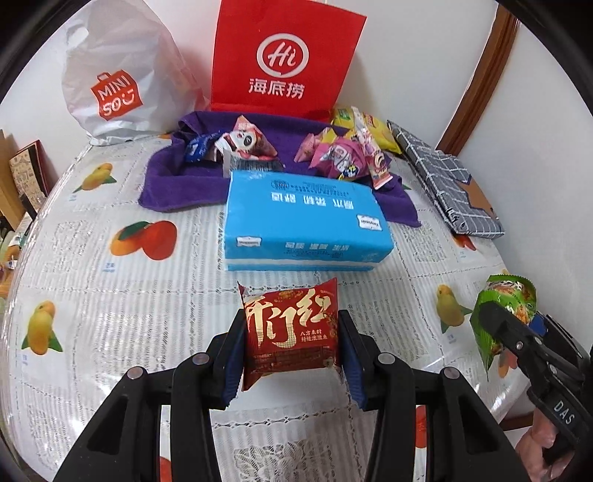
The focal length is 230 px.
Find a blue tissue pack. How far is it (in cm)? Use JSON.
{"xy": [304, 223], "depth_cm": 18.5}
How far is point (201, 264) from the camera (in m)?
0.209
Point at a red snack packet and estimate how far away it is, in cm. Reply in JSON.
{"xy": [291, 330], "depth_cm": 9.6}
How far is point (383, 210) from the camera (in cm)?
28.8
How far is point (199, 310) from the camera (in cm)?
18.3
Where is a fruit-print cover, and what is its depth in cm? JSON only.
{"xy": [111, 282], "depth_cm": 17.3}
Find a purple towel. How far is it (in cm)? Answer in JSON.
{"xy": [170, 185], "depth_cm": 21.4}
